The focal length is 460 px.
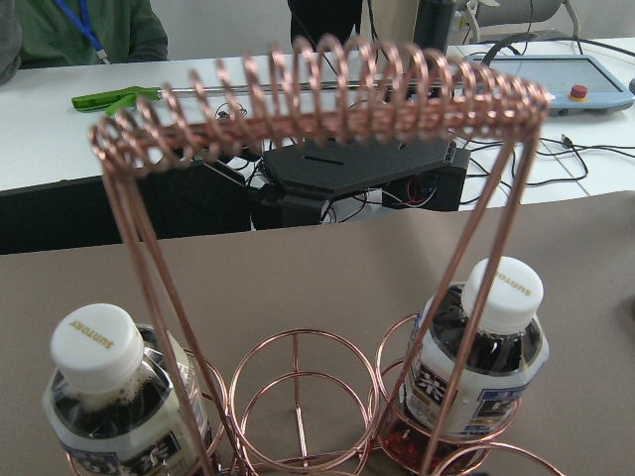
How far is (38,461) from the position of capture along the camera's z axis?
344mm

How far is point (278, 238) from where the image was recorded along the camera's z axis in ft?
1.68

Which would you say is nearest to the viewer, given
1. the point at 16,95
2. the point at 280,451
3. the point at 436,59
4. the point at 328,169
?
the point at 436,59

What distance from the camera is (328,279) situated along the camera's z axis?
47.3 centimetres

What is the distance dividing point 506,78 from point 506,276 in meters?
0.12

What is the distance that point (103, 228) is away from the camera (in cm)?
54.6

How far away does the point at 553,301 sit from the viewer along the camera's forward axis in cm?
45.9

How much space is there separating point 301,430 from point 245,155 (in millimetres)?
433

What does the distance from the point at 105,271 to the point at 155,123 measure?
0.43m

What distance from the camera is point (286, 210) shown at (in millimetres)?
534

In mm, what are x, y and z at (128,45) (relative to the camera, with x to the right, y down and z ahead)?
(-498, -514, 1211)

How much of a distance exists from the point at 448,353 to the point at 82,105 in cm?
89.7

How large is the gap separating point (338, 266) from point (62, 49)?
993 millimetres

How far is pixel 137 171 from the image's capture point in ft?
0.30

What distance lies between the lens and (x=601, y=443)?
36.1 cm

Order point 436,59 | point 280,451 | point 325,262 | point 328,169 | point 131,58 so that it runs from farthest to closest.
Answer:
point 131,58
point 328,169
point 325,262
point 280,451
point 436,59

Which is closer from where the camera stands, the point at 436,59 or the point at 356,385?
the point at 436,59

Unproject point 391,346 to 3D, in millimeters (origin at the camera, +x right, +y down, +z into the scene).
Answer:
(67, 96, 419)

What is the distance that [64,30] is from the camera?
3.572 ft

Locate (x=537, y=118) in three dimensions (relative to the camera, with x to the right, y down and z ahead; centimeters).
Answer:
(4.7, -2.6, 9.8)

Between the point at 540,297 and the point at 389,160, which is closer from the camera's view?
the point at 540,297

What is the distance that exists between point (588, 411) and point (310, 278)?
27.0 cm

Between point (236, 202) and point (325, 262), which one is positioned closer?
point (325, 262)
